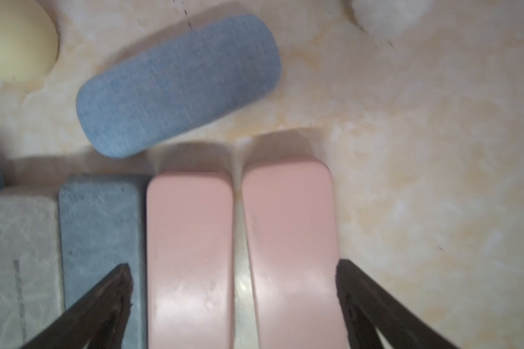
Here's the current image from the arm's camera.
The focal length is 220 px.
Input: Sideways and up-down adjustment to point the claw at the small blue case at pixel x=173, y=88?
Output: left by 4 cm, then up by 6 cm
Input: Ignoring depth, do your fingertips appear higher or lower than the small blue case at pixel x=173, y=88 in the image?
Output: lower
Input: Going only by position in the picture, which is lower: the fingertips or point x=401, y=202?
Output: the fingertips
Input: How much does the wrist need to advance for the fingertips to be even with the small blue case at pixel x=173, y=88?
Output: 10 cm
